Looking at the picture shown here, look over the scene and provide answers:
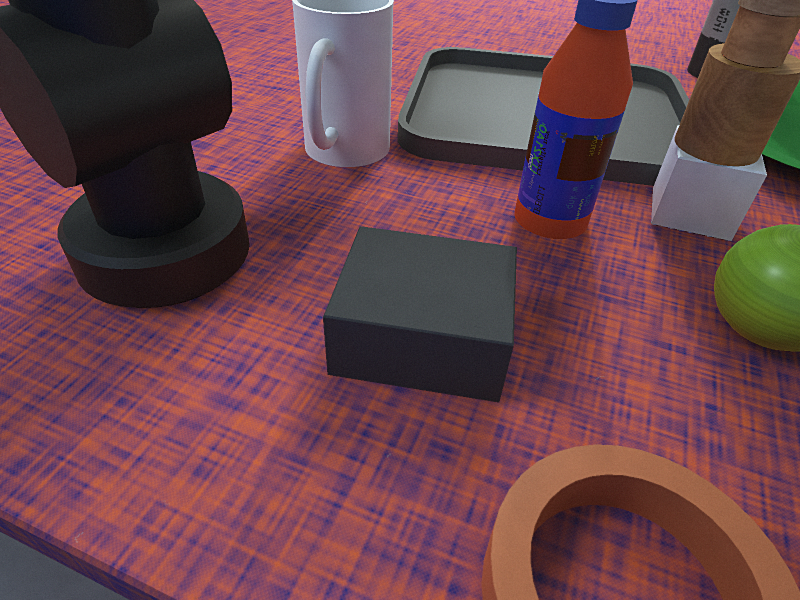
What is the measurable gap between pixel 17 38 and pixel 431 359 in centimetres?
21.2

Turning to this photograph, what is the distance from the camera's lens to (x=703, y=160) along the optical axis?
0.349 metres

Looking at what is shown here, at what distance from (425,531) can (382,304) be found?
0.098 meters

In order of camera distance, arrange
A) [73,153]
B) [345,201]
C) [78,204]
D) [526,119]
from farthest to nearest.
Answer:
[526,119] > [345,201] > [78,204] > [73,153]

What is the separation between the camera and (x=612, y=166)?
42.2cm

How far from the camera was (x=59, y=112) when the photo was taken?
8.81 inches

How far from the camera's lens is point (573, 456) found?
0.220 metres

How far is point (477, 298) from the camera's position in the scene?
0.856ft

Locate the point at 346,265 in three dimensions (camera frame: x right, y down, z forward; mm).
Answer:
(-27, -17, 276)

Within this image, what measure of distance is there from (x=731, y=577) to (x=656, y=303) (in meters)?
0.163

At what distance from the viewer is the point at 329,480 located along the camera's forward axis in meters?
0.235

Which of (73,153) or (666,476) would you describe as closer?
(666,476)

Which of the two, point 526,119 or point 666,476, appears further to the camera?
point 526,119

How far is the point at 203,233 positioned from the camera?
302 millimetres

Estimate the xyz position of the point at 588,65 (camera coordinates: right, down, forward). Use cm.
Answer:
(10.2, -12.7, 30.1)

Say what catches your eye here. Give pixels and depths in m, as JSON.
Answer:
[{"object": "box", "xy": [423, 313], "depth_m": 0.252}, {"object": "mug", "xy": [345, 78], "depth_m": 0.385}]

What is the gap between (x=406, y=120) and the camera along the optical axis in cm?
46.8

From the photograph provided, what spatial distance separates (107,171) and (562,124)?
0.797ft
